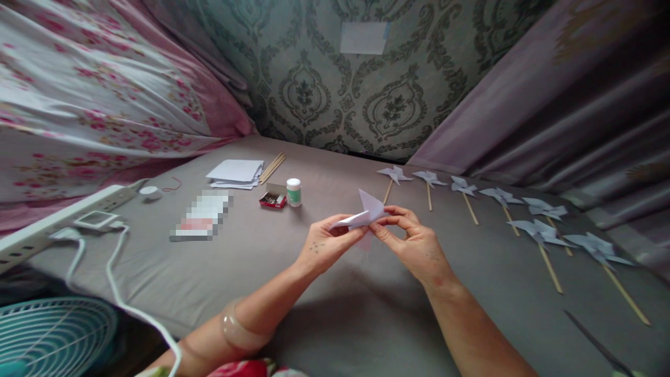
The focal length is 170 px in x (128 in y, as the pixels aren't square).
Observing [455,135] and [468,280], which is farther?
[455,135]

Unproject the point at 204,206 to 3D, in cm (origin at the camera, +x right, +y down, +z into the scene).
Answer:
(-26.9, 4.0, 36.1)

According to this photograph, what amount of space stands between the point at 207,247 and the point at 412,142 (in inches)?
30.91

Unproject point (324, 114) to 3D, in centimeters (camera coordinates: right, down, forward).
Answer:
(-2.0, -42.6, 69.2)

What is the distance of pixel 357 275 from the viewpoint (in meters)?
0.30

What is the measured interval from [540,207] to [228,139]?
1.11m

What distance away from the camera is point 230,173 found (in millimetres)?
454

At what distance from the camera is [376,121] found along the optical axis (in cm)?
65.5

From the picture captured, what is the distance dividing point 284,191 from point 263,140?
1.465ft

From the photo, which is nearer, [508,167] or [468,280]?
[468,280]

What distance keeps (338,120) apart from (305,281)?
735mm

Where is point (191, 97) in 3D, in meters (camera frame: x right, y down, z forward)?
(-0.390, -0.353, 0.473)

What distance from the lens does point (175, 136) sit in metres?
0.47

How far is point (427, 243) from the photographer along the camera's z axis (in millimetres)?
211

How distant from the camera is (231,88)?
0.56 m

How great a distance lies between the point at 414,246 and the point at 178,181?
0.57 m

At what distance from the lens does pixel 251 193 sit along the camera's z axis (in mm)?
441

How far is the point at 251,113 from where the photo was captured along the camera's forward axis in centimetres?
80.0

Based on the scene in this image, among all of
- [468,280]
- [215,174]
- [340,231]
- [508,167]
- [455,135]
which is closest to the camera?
[340,231]

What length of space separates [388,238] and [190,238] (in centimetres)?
35.1

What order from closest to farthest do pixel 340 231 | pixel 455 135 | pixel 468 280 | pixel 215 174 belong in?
pixel 340 231
pixel 468 280
pixel 215 174
pixel 455 135

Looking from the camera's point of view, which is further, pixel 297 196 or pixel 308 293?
pixel 297 196

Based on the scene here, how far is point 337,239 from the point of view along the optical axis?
217 mm
